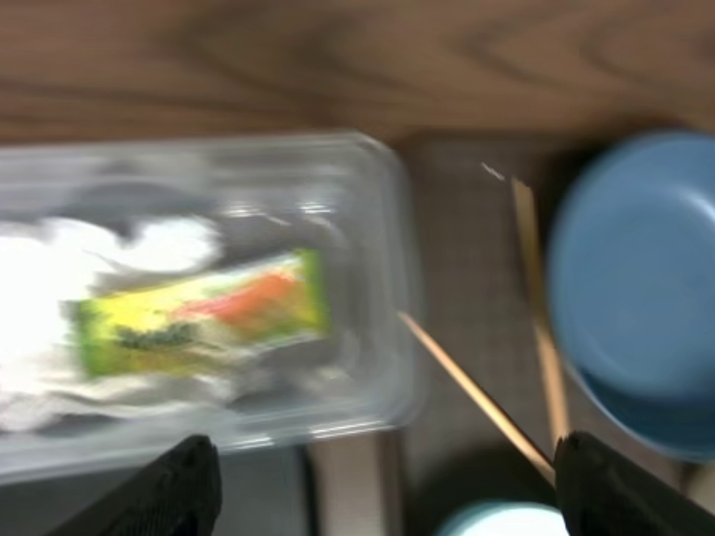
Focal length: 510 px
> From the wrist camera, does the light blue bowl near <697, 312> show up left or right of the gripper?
right
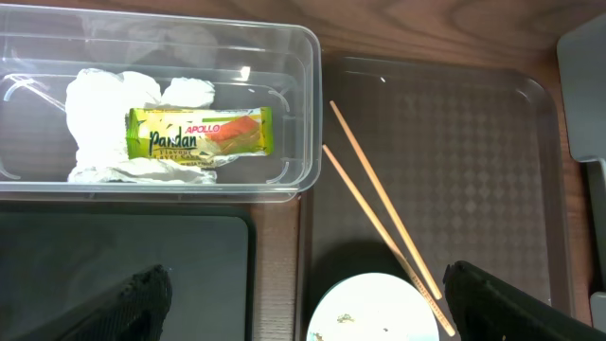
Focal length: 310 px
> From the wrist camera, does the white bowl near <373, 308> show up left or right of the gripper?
right
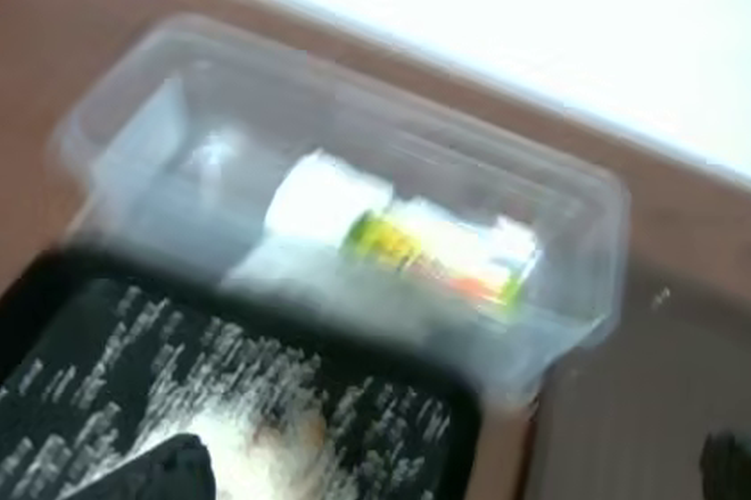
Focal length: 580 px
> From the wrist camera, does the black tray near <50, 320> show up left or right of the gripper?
left
